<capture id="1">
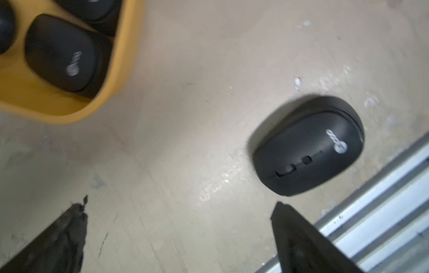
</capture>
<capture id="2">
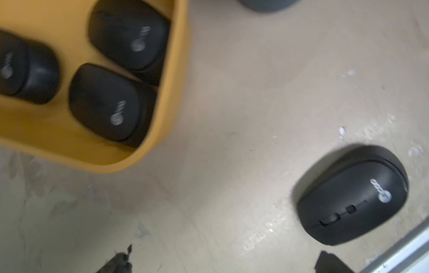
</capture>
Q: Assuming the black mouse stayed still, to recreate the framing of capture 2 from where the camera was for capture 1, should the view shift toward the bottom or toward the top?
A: toward the top
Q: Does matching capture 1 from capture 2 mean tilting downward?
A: yes
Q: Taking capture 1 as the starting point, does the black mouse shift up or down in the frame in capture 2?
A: down
